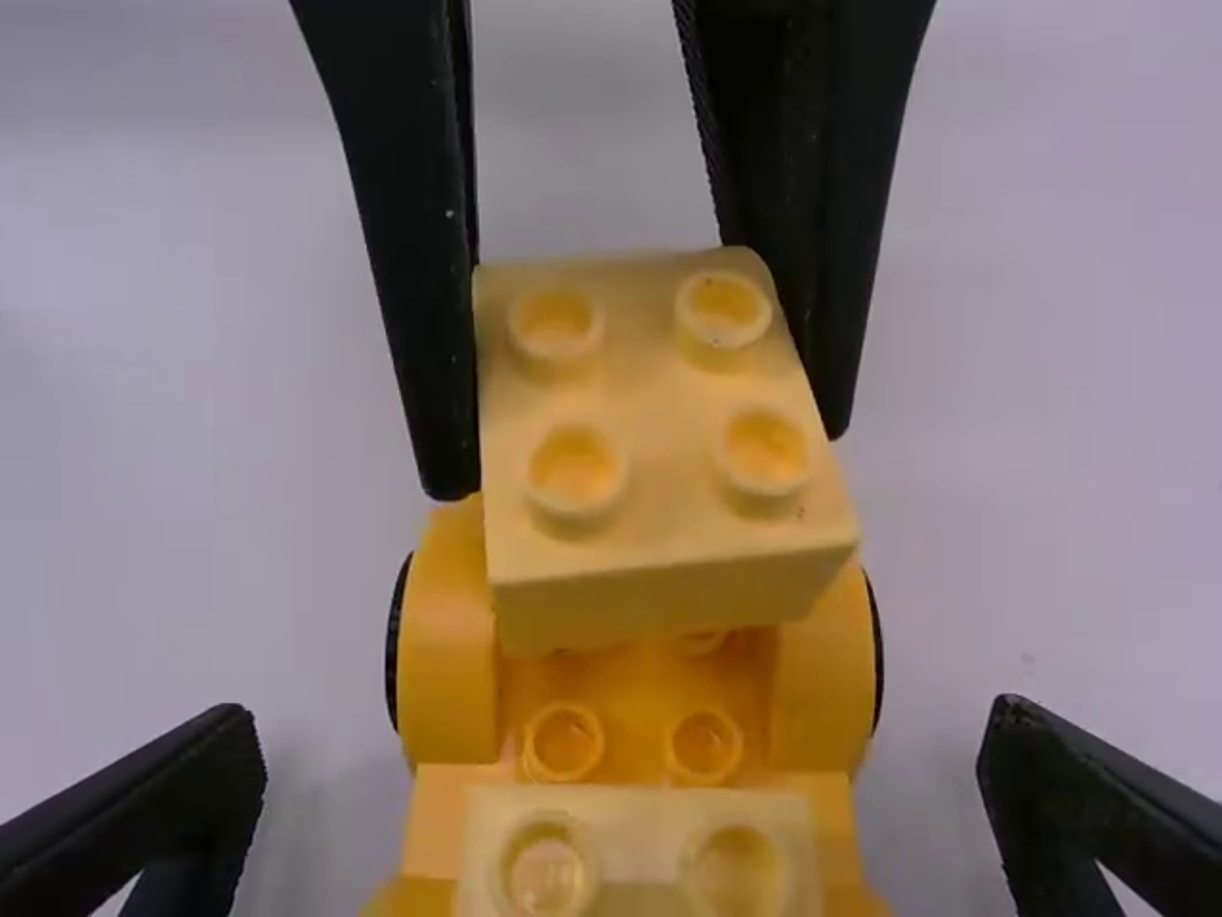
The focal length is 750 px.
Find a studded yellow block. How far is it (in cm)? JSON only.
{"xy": [663, 491], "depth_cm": 6.7}
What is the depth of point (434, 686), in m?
0.09
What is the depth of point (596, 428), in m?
0.07
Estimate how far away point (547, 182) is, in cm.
19.2
